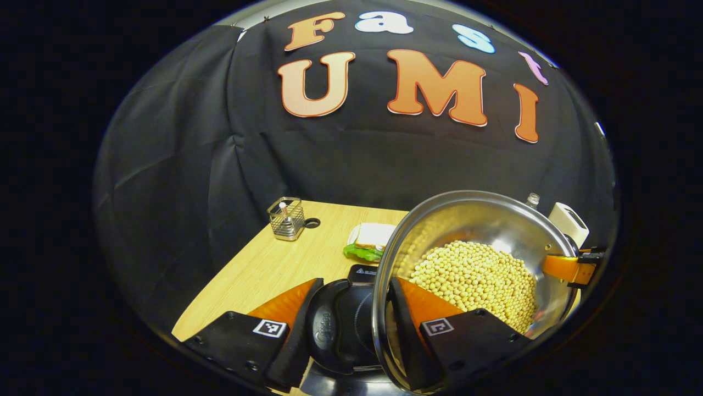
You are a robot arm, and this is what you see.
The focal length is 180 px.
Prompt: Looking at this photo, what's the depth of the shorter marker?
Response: No shorter marker in view.

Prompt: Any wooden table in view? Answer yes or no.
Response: Yes.

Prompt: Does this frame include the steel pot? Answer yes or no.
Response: Yes.

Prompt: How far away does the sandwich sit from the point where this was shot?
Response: 0.395 meters.

